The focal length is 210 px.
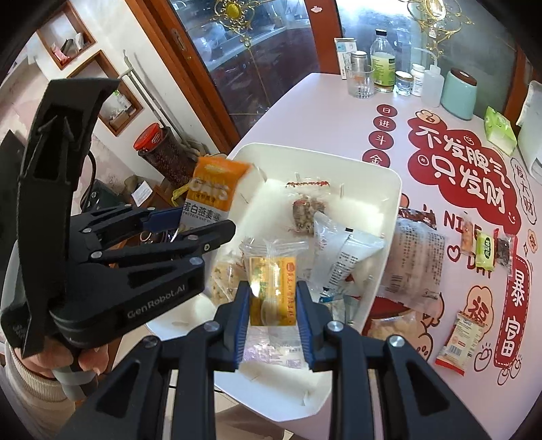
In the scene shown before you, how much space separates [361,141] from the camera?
0.37m

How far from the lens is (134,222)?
141mm

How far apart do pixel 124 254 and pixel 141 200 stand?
125.7 cm

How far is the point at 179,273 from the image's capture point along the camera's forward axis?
90 mm

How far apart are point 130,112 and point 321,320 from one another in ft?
5.28

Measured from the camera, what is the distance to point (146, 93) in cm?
87.3

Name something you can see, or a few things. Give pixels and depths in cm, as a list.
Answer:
- yellow snack packet (272, 290): 11.4 cm

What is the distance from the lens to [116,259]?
0.282 ft

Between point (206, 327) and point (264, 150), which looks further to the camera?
point (264, 150)

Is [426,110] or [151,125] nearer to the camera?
[426,110]

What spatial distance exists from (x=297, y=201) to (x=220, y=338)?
25.1 cm

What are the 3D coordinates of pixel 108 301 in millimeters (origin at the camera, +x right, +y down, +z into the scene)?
(-66, 27, 60)

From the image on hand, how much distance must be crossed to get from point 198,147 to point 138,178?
1.629 feet

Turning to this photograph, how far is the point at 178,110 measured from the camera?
1.08m

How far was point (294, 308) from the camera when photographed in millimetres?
112

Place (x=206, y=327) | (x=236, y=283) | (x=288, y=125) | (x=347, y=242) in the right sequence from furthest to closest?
1. (x=288, y=125)
2. (x=236, y=283)
3. (x=347, y=242)
4. (x=206, y=327)

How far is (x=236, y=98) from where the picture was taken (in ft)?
3.02

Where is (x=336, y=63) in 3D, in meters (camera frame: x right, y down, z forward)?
(0.213, -0.559, 0.484)
